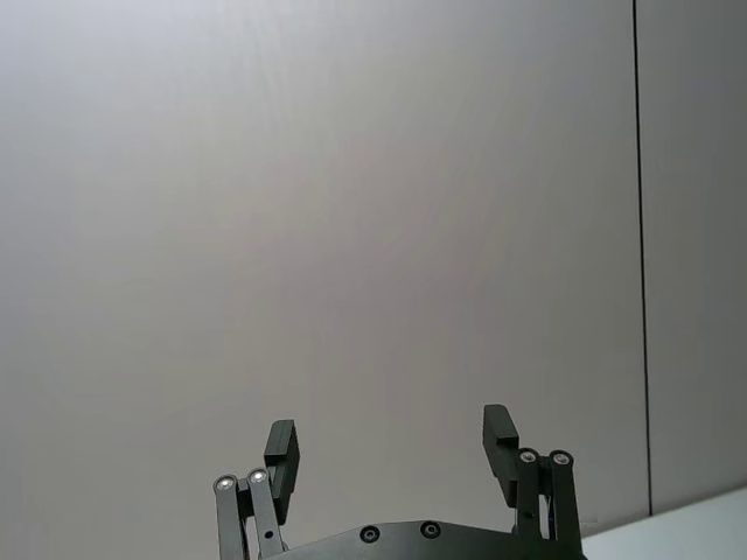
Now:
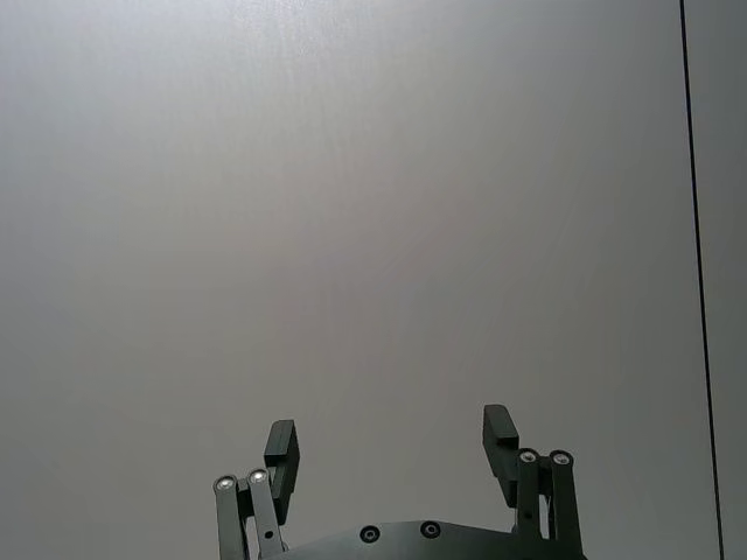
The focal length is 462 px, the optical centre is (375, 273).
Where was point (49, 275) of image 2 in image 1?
out of view
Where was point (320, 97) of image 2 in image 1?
[253, 33]
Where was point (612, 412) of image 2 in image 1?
[555, 364]
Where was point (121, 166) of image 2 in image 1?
[25, 105]
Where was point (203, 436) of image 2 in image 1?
[136, 402]
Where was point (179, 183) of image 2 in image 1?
[95, 126]
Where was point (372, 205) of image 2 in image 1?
[313, 154]
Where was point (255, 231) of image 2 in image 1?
[185, 181]
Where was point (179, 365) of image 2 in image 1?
[105, 327]
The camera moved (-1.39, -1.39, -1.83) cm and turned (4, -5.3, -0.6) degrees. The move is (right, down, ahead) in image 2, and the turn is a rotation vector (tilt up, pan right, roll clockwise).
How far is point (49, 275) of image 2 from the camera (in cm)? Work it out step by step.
Same point in image 1: out of view, so can't triangulate
Estimated depth ≈ 43.8 cm
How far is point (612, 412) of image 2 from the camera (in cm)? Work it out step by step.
Same point in image 1: (555, 364)
Lens distortion: small
Without the rotation = (555, 364) rotated by (-4, 5.3, 0.6) degrees = (609, 405)
Disparity in y = 405 - 412 = -7 px, too small to triangulate
Estimated depth ≈ 50.5 cm
